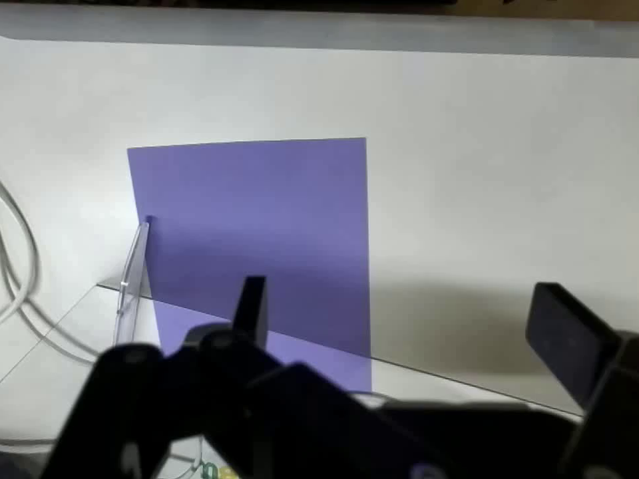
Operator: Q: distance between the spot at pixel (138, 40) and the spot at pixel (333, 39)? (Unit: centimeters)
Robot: They're about 19.9 centimeters apart.
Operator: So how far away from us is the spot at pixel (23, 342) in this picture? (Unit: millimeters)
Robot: About 598 millimeters.
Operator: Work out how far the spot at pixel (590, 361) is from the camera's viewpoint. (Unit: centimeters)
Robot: The depth is 12.9 centimeters.
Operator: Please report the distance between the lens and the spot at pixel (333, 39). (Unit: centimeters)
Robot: 49.3 centimeters, roughly.
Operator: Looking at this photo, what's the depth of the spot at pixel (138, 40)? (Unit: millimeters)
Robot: Maybe 495 millimeters.
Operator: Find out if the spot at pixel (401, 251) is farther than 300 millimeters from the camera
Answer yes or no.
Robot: Yes.
